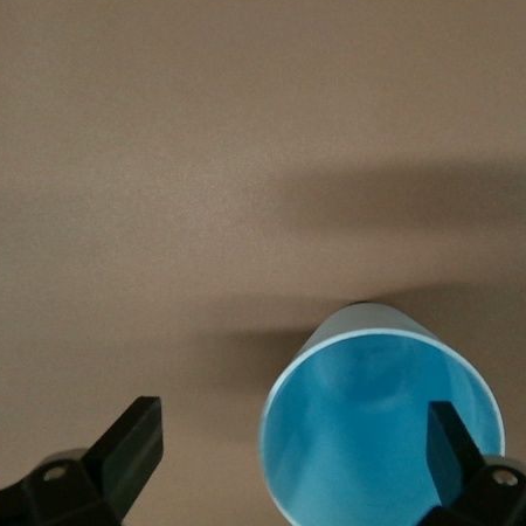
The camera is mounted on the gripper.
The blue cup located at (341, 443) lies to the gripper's right.
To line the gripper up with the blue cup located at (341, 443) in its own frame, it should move 1.8 cm to the right and 2.4 cm down.
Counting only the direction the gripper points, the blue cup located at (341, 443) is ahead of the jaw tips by 2.9 cm.
